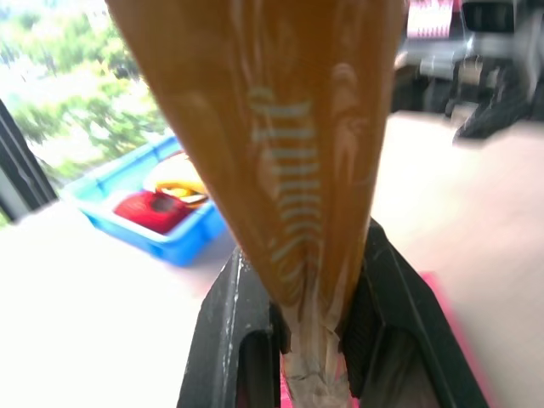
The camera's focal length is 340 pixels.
Which object has the greater depth, the point at (375, 230) or the point at (120, 228)?
[a] the point at (120, 228) [b] the point at (375, 230)
Answer: [a] the point at (120, 228)
Depth difference? the point at (80, 203) vs. the point at (380, 300).
[a] 1385 mm [b] 233 mm [c] 765 mm [d] 422 mm
Answer: [d] 422 mm
How far is the point at (380, 300) from the point at (375, 230)?
Answer: 19 mm
